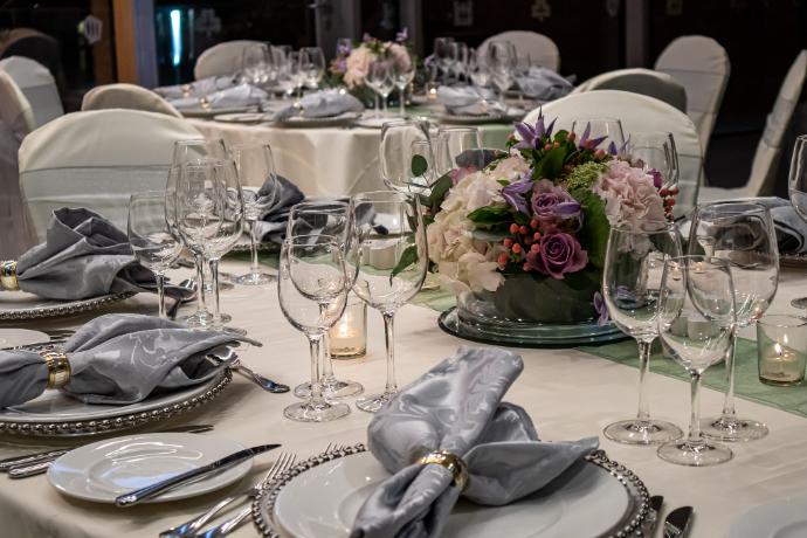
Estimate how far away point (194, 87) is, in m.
5.53
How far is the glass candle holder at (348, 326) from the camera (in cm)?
162.8
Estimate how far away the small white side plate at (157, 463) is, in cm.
121.5
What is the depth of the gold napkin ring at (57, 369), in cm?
139.7
